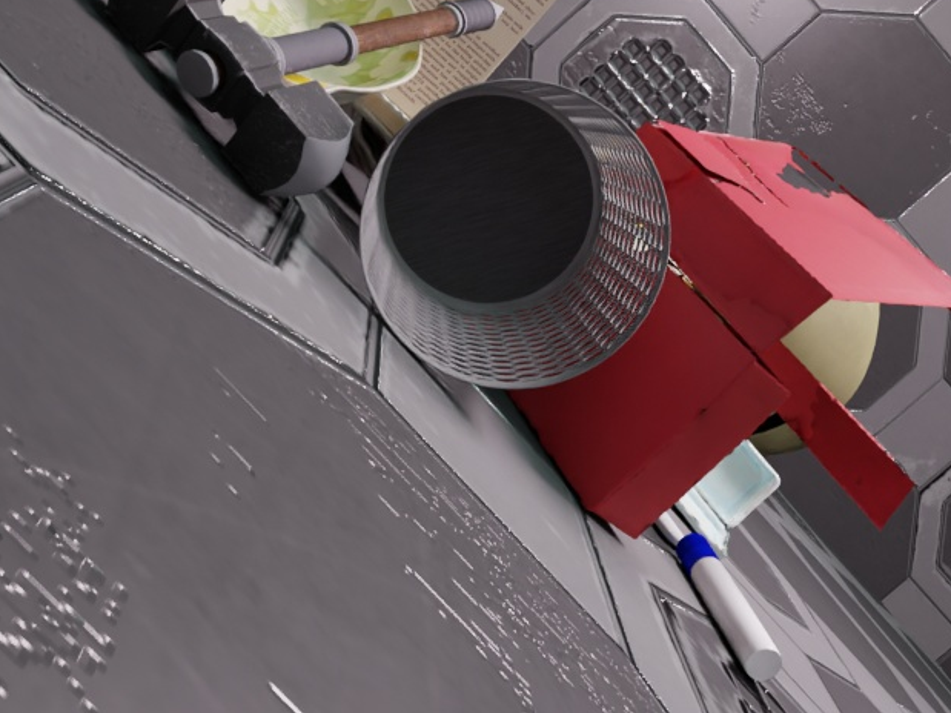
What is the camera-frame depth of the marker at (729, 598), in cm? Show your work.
Edge pixels: (682, 537), (772, 677)
True size across the view ≈ 10.7 cm
Apparent size = √((772 - 682)² + (677 - 537)²) = 166 px
Focal length ≈ 1410 px
Distance = focal length · true size / apparent size = 1410 · 10.7 / 166 = 90.9 cm
